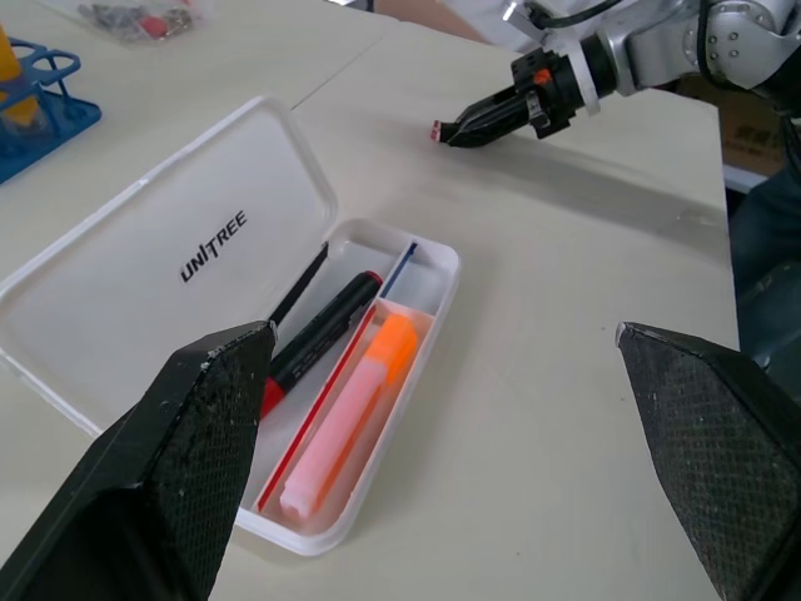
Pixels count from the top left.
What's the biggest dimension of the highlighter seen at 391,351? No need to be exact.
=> I'd guess 11cm.
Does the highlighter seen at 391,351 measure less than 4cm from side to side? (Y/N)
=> Y
